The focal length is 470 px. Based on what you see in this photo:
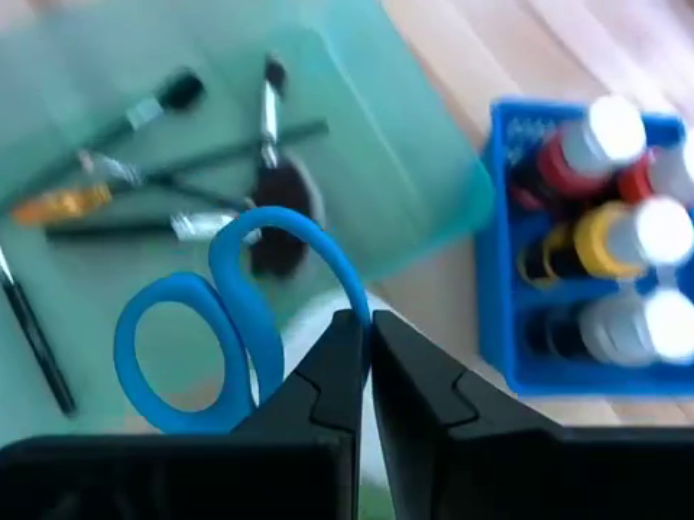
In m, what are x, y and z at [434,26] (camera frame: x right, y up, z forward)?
(0.060, 0.162, 0.326)

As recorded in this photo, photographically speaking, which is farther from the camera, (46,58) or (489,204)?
(46,58)

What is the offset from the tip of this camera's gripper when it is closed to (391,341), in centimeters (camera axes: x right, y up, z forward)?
(0.2, 0.2, -2.0)

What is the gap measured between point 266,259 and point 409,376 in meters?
0.189

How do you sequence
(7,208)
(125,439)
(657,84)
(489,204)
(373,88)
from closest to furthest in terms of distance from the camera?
(125,439), (489,204), (7,208), (373,88), (657,84)

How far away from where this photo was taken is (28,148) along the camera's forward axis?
0.873 feet

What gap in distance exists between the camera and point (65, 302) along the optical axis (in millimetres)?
253

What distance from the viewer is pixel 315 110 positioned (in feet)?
0.980

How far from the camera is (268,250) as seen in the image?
25.7 cm

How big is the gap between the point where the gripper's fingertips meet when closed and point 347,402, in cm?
4.4

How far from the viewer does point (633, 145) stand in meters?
0.209

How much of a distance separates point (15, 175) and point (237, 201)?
0.422ft

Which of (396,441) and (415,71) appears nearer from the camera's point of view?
(396,441)

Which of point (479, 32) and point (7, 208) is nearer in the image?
point (7, 208)

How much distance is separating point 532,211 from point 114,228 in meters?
0.235

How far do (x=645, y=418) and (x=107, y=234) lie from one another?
33.9 centimetres

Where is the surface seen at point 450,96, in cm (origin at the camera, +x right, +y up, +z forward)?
(6.9, 11.0, 31.8)

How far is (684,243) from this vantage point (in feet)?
0.671

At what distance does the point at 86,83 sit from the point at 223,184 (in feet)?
0.350

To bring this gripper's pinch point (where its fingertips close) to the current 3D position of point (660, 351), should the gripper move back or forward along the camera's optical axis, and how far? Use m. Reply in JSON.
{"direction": "forward", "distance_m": 0.085}

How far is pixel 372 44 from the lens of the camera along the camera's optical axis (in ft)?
1.033

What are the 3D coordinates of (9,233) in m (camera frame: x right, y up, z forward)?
(-0.189, 0.015, 0.255)

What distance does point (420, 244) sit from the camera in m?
0.292

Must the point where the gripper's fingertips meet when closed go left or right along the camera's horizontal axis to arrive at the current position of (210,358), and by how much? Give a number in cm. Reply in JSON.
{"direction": "left", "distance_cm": 8.2}

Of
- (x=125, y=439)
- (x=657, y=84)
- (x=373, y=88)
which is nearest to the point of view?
(x=125, y=439)

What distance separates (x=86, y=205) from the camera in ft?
0.853

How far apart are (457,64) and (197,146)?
7.22 inches
